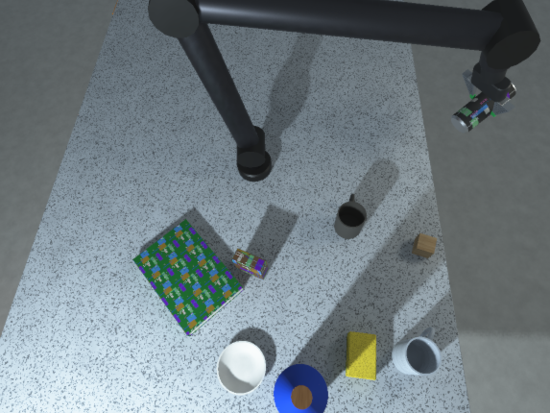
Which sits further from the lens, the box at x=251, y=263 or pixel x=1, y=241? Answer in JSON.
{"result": "pixel x=1, y=241"}

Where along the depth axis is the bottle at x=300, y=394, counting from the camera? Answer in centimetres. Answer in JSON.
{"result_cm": 48.6}

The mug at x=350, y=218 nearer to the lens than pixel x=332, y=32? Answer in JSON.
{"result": false}

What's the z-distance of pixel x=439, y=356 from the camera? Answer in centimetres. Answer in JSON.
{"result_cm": 68.5}

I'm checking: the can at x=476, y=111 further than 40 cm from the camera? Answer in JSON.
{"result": true}

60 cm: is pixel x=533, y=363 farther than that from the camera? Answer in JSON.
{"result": true}

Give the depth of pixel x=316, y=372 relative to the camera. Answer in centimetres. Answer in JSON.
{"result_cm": 56.2}

